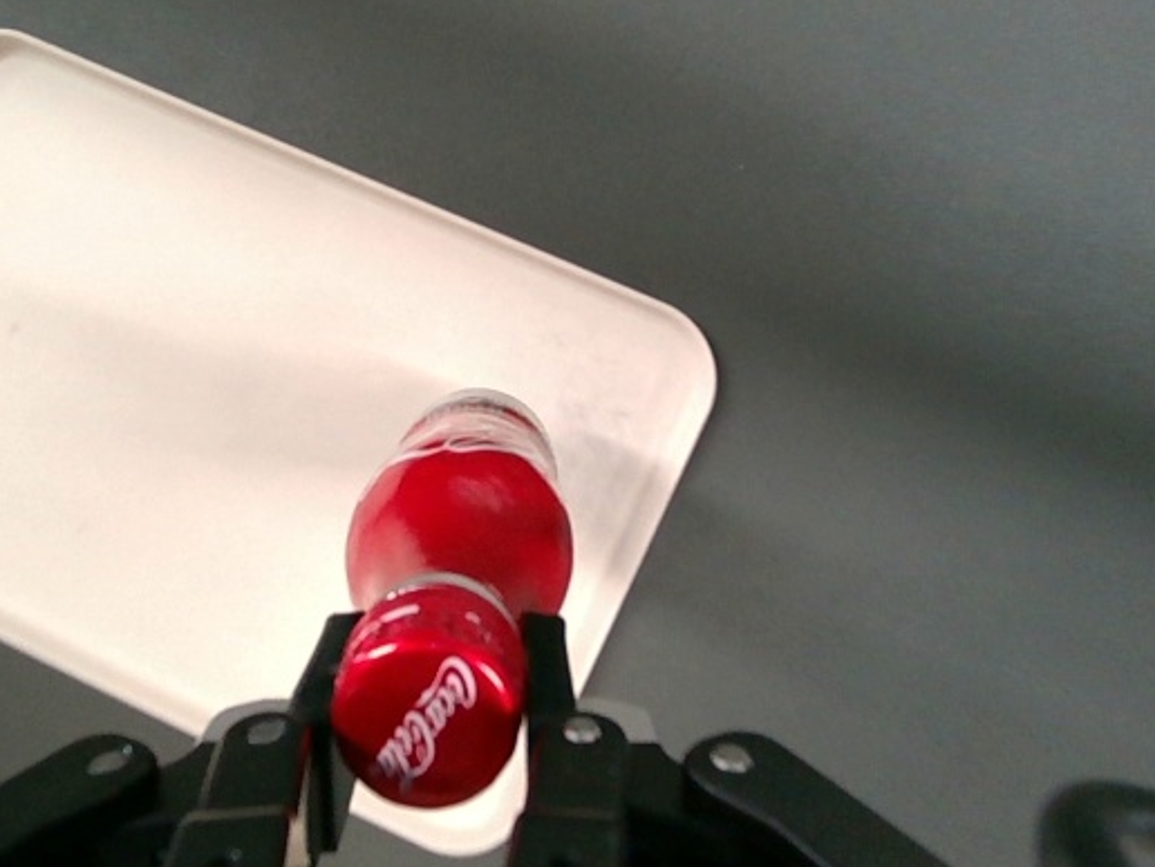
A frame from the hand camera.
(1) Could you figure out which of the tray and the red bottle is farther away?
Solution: the tray
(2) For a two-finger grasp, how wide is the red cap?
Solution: roughly 2.6 cm
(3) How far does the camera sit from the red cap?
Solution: roughly 11.9 cm
